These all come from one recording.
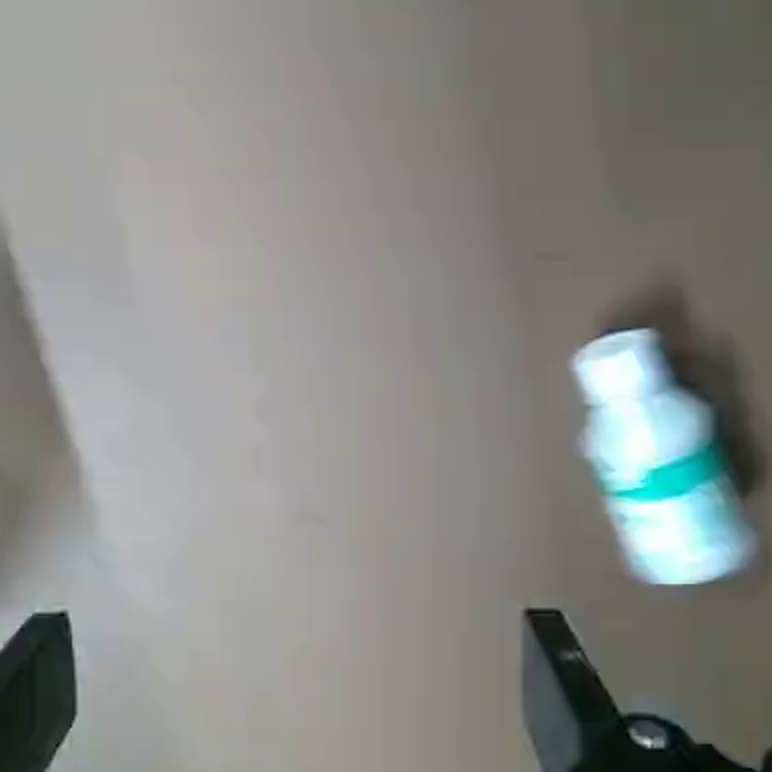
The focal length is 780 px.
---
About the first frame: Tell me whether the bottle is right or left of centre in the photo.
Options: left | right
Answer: right
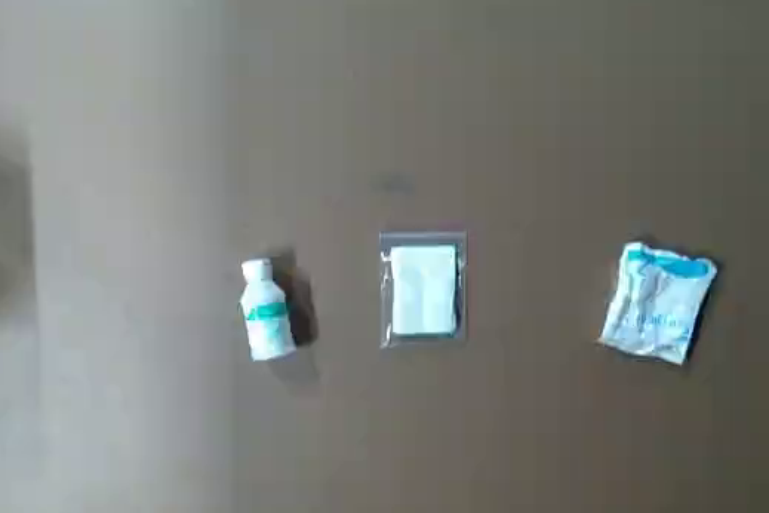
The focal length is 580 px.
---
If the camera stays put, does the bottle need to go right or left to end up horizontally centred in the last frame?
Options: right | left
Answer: right
